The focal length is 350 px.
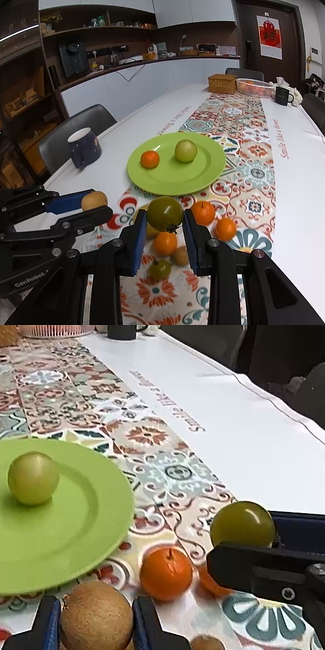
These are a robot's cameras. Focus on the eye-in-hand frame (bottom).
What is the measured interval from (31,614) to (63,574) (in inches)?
1.55

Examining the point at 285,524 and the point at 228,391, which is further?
the point at 228,391

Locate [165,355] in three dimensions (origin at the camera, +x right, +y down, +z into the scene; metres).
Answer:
(0.017, -0.329, 0.837)

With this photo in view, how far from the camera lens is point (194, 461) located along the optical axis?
1.427 ft

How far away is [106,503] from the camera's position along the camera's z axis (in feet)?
1.057

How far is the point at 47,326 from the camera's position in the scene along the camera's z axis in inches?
34.59

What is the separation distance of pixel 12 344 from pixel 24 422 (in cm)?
50.8

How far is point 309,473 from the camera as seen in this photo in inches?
18.14

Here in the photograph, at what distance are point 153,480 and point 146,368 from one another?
42.1cm

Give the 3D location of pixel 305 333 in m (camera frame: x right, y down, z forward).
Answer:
(1.055, -1.089, 2.191)

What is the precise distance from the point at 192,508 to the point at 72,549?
138 millimetres

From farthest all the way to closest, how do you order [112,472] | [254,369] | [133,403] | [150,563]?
[254,369] → [133,403] → [112,472] → [150,563]

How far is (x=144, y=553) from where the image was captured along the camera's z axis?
300 millimetres

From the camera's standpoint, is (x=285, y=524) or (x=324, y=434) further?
(x=324, y=434)

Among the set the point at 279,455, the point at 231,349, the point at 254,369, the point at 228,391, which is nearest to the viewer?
the point at 279,455

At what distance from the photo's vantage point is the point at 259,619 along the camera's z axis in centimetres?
25.9

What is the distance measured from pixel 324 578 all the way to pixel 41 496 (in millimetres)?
263

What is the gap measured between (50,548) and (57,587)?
45 mm

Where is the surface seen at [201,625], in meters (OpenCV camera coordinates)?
(0.032, 0.102, 0.249)

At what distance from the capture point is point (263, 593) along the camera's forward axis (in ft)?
0.383

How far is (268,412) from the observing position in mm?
619

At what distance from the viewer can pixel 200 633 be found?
0.243 meters

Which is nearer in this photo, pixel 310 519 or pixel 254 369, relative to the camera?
pixel 310 519
